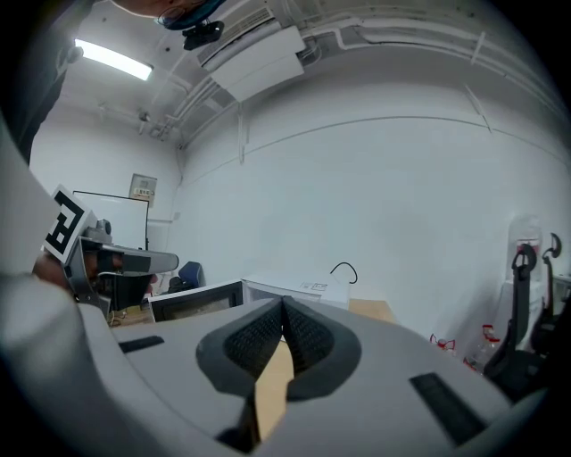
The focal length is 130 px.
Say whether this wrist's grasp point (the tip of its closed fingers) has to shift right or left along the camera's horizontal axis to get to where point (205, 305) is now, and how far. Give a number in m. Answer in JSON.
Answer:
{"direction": "left", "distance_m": 0.266}

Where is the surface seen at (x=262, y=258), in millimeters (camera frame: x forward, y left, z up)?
(1127, 191, -262)

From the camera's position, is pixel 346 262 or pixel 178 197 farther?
pixel 178 197

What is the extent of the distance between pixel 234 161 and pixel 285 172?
2.345 ft

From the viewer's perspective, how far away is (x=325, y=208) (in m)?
0.919

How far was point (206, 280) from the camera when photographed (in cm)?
150.4

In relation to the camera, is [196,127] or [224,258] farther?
[196,127]

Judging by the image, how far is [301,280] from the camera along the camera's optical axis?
1.680ft

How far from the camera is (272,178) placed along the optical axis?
1132mm

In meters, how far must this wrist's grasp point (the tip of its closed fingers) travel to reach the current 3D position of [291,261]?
0.928

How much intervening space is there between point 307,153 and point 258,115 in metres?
0.910

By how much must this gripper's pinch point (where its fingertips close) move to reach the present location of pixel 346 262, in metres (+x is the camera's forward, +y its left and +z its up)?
(0.707, -0.405, -0.174)

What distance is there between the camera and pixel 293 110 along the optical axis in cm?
108.5

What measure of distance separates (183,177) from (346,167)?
2.579 meters

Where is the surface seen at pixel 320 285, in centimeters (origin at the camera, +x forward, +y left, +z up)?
(46.0, -13.0, -20.9)

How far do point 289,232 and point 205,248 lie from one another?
114.7 cm

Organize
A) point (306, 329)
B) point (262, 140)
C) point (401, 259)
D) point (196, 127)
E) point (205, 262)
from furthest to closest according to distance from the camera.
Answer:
point (196, 127) → point (205, 262) → point (262, 140) → point (401, 259) → point (306, 329)

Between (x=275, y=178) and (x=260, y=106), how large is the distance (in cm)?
107.7

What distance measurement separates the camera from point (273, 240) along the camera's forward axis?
3.576 feet

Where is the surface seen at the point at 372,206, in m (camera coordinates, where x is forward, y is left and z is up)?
(0.780, -0.567, 0.138)

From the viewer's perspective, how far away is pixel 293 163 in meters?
1.053

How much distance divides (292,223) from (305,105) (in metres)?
1.155

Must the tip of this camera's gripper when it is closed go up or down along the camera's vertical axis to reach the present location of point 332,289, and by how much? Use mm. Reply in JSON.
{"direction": "down", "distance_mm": 155}

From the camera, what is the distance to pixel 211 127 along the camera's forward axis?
5.551 feet

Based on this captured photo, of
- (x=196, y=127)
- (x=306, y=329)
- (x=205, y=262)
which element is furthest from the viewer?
(x=196, y=127)

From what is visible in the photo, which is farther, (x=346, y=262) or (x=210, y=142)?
(x=210, y=142)

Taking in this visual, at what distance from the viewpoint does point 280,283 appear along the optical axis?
484mm
